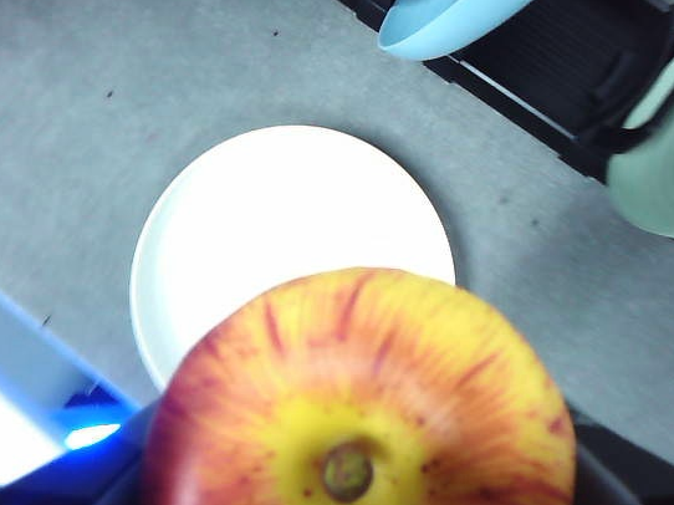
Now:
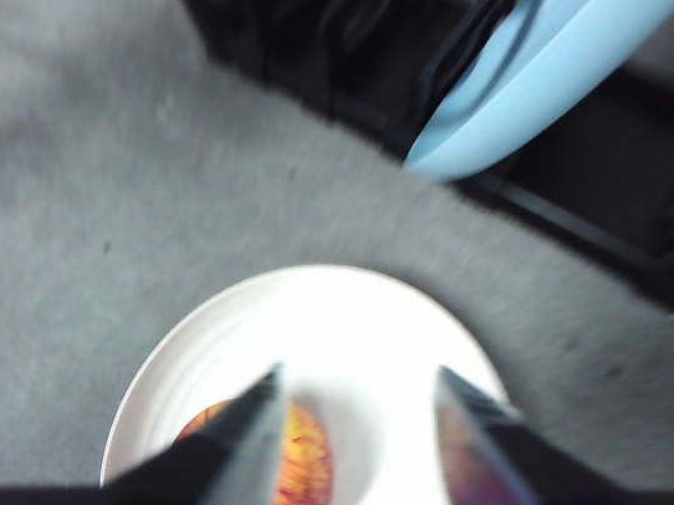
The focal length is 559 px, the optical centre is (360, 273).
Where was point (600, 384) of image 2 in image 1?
[519, 231]
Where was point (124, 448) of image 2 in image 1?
[146, 266]
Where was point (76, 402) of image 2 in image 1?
[98, 229]
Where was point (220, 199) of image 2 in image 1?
[211, 53]
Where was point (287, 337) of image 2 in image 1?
[274, 184]
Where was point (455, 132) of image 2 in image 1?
[419, 26]
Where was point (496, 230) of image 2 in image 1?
[454, 99]
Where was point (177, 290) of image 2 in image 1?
[176, 137]
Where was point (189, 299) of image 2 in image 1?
[188, 146]
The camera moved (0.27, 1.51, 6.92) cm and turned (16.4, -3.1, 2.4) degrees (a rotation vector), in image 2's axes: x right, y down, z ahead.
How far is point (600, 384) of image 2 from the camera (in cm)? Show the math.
In image 1: (519, 231)
Lens distortion: small
Without the rotation = (519, 231) rotated by (-16.4, 3.1, -2.4) degrees = (557, 386)
Disparity in x = 557 − 600 = -43 px
Pixels from centre = 557 − 360 = 197 px
Depth = (focal length × move right − pixels from centre × move ahead) / disparity = (559 × 0.27 − 197 × 6.92) / (-43) = (150.93 − 1363.24) / (-43) = -1212.31 / (-43) = 28.2 cm
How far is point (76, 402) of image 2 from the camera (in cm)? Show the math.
In image 1: (98, 229)
Lens distortion: small
Without the rotation = (98, 229) rotated by (-16.4, 3.1, -2.4) degrees = (131, 400)
Disparity in x = 131 − 76 = 55 px
Pixels from centre = 131 − 360 = -229 px
Depth = (focal length × move right − pixels from centre × move ahead) / disparity = (559 × 0.27 − (-229) × 6.92) / 55 = (150.93 − (-1584.68)) / 55 = 1735.61 / 55 = 31.6 cm
